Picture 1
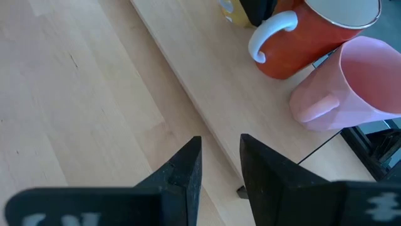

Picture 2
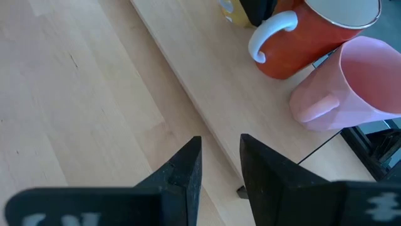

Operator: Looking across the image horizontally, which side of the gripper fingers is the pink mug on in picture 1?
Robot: right
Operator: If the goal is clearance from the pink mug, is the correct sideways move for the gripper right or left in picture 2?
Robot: left
